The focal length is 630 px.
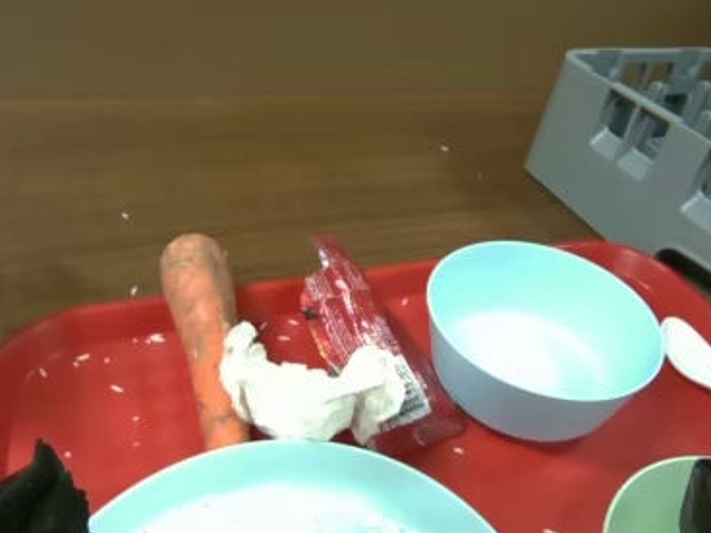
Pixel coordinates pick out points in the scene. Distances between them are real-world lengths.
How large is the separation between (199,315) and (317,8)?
15.20 inches

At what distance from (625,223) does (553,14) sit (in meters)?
0.322

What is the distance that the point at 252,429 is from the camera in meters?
0.273

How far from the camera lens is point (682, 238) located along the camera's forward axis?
39.9 centimetres

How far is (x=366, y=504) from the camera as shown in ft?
0.838

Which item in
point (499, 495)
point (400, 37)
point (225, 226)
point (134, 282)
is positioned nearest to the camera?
point (499, 495)

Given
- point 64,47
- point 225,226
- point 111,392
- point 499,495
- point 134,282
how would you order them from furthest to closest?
point 64,47 > point 225,226 > point 134,282 > point 111,392 > point 499,495

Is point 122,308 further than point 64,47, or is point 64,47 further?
point 64,47

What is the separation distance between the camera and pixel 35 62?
20.99 inches

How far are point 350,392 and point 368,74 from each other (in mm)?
445

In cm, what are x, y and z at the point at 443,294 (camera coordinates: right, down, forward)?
(4.7, 1.5, 33.3)

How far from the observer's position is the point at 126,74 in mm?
561

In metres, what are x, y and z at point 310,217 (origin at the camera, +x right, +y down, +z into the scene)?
(-0.032, -0.035, 0.448)

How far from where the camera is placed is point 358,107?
0.610 metres

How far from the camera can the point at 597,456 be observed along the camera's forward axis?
29.7cm

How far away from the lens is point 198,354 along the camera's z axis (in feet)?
0.938

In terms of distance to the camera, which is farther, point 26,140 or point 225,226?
point 26,140

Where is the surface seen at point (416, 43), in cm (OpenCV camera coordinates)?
(6.2, -22.4, 62.9)

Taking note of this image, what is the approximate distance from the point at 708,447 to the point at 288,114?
1.413ft

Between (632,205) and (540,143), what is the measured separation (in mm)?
114

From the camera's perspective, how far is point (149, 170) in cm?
47.7

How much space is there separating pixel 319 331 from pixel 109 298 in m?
0.132
